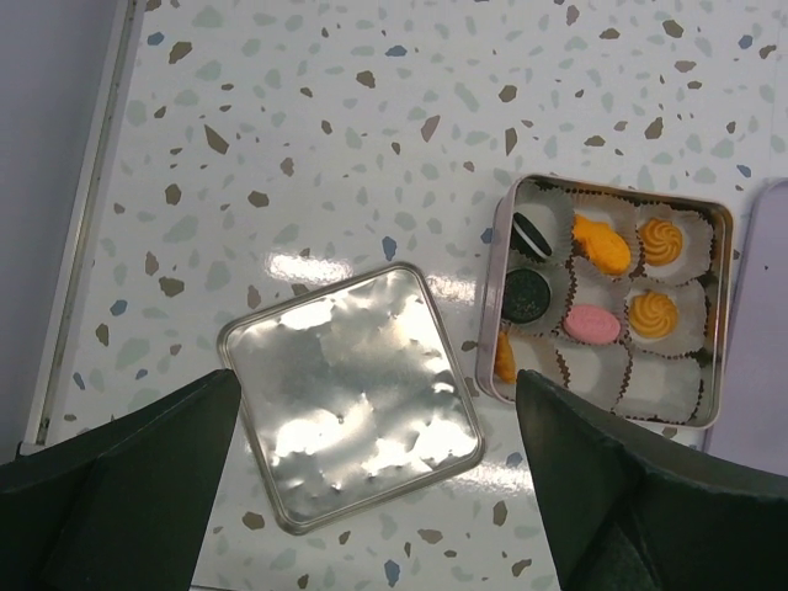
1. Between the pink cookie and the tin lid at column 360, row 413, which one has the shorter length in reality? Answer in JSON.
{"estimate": "pink cookie"}
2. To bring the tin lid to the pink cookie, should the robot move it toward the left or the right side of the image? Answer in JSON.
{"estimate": "right"}
